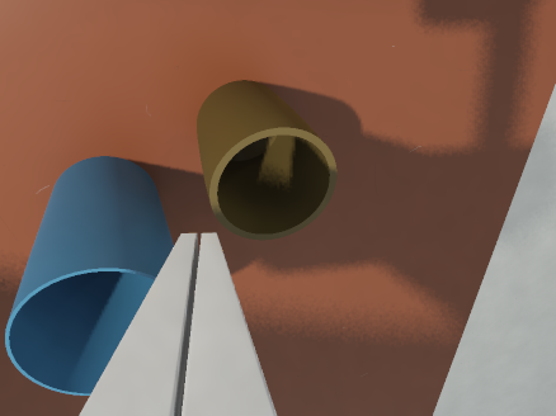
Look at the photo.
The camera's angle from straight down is 39°.
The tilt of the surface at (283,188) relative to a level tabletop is 87°.
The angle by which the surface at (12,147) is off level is 0°.
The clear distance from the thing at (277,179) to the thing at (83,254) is 2 cm.
